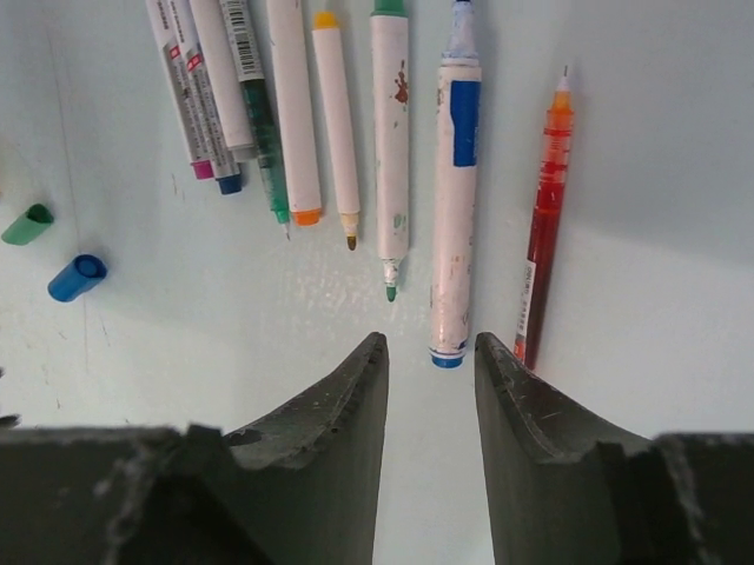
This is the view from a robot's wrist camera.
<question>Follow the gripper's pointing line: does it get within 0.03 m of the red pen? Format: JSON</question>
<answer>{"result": false}</answer>
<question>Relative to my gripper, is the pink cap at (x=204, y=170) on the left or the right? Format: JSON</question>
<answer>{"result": "left"}</answer>
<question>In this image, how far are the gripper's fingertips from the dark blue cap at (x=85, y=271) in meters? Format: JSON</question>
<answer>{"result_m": 0.214}</answer>
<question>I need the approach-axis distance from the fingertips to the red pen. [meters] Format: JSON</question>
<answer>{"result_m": 0.066}</answer>
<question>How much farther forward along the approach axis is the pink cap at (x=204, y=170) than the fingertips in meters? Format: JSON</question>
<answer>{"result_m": 0.095}</answer>
